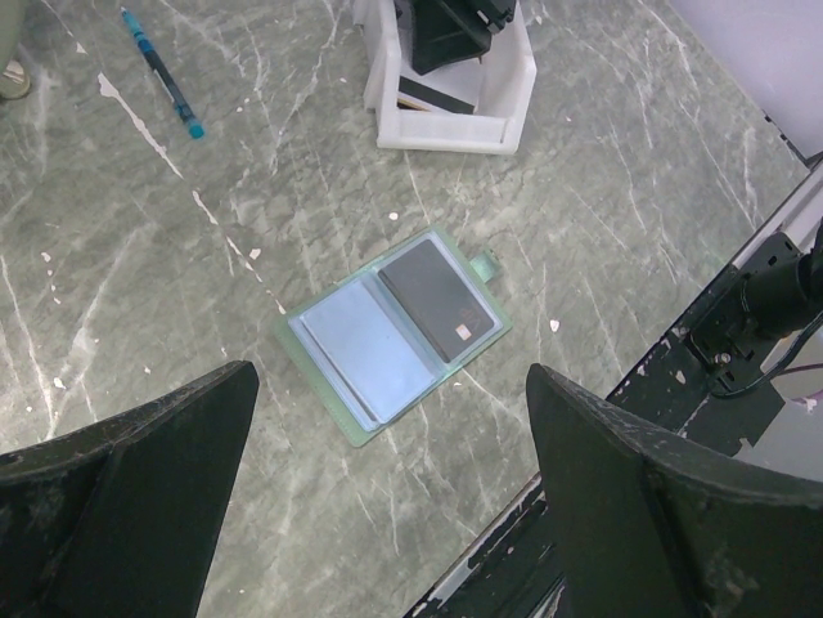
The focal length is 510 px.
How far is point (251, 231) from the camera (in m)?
0.365
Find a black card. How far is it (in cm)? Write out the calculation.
Pixel: (450, 316)
Endpoints: (402, 254), (471, 344)
Apparent size = sqrt((471 - 402)**2 + (344 - 254)**2) = 113 px
True size ~ 8.5 cm
Depth = focal length * true size / apparent size = 510 * 8.5 / 113 = 38.4 cm
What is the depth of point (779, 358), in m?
0.478
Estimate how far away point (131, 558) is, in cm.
9.0
